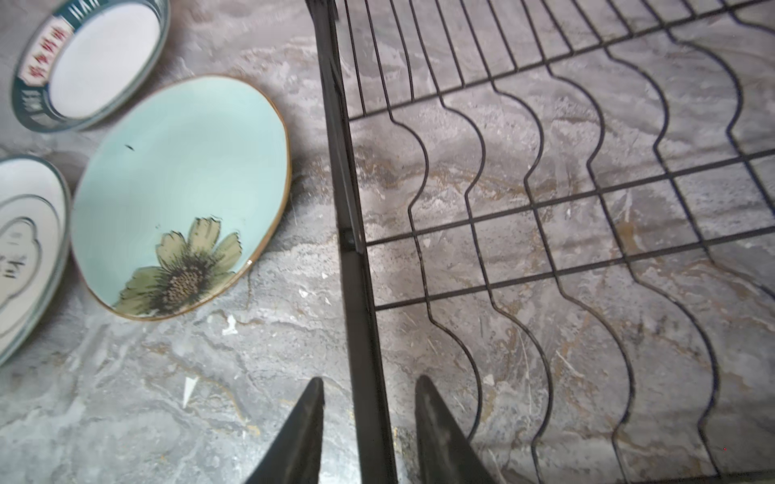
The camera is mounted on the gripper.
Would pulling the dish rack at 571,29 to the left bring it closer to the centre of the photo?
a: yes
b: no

a: yes

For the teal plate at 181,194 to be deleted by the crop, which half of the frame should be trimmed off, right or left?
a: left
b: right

a: left

